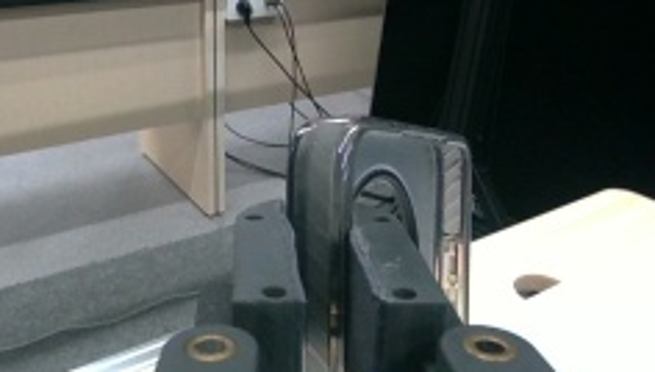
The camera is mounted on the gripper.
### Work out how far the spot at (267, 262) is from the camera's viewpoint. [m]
approximately 0.091 m

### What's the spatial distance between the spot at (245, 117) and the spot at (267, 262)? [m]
approximately 2.416 m

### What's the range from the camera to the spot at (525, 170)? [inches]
approximately 58.6 in

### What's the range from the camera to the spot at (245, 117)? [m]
approximately 2.467 m

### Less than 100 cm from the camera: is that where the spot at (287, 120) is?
nope

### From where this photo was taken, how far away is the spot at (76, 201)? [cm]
approximately 190.1 cm

